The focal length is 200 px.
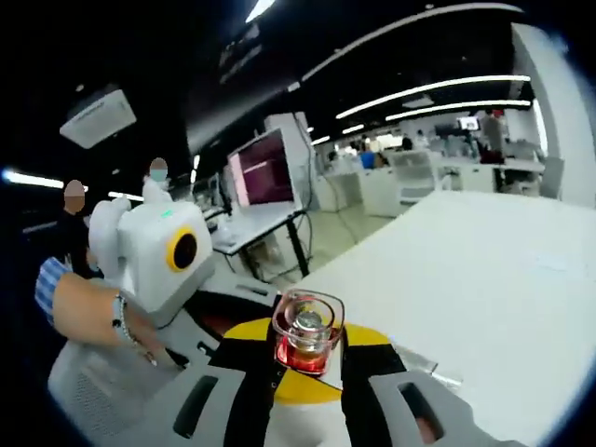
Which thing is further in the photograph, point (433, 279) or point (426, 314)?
point (433, 279)

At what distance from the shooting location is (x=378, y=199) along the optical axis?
2660 millimetres

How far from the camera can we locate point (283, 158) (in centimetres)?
52.2

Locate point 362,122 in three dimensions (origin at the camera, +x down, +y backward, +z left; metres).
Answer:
(-2.643, -4.089, -1.263)

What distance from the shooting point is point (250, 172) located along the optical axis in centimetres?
64.6

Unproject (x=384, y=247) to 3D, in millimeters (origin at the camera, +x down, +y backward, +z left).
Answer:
(38, -492, -194)

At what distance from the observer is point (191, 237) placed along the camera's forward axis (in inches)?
4.02

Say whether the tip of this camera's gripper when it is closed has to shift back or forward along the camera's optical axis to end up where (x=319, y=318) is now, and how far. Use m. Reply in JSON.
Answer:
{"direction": "back", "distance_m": 0.029}

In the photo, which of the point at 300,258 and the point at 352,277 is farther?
the point at 300,258

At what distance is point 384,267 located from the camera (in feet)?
1.333

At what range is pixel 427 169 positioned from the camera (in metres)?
1.549

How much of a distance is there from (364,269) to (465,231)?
0.323 metres

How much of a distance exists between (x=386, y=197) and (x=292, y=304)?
8.869 feet

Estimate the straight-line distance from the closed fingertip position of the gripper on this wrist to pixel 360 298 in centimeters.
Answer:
23.3

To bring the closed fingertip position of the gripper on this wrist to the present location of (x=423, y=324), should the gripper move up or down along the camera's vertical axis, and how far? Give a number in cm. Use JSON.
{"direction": "down", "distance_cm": 8.0}

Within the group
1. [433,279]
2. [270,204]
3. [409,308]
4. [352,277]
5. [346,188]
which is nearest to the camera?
[409,308]

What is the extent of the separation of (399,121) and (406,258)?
15.454ft

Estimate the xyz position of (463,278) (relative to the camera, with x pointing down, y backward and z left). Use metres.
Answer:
(0.086, -0.280, -0.286)

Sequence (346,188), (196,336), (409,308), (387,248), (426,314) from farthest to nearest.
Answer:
(346,188) > (387,248) > (409,308) > (426,314) > (196,336)

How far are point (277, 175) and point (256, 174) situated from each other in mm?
114

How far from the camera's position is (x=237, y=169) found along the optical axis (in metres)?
0.704

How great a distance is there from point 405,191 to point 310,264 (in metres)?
1.262

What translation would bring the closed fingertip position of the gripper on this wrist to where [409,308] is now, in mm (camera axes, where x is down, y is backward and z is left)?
(67, -146, -149)

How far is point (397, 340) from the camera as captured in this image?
22.6 cm

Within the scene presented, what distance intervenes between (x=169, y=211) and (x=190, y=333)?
0.077m

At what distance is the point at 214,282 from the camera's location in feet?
0.458

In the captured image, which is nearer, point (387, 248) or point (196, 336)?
point (196, 336)
